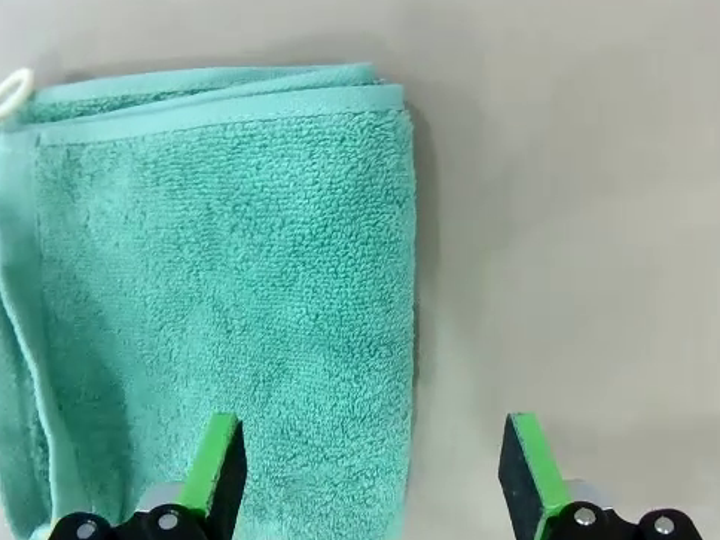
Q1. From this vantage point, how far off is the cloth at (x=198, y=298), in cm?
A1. It's roughly 17.4 cm from the lens.

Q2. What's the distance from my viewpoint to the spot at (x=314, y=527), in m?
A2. About 0.183 m.

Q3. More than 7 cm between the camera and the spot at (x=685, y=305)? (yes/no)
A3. yes

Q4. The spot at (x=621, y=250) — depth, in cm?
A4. I'd estimate 16.1 cm.

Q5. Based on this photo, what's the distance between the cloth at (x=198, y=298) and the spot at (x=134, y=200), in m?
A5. The distance is about 0.040 m.

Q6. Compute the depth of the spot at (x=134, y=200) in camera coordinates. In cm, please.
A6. About 16.9 cm.

